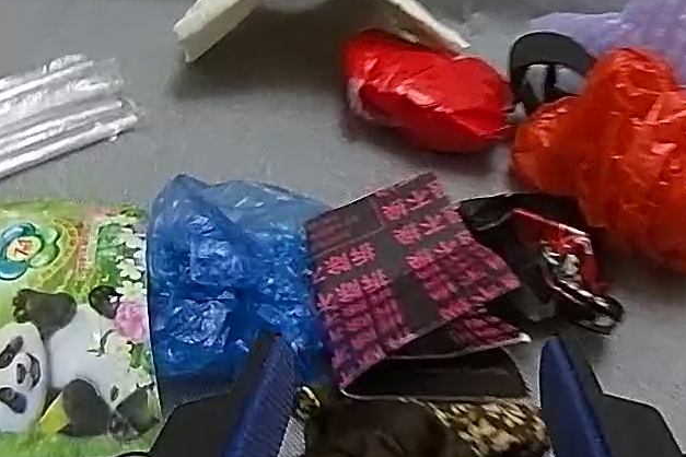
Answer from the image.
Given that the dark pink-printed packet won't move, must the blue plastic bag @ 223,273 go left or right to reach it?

right

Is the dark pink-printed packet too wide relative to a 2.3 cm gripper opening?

Yep.

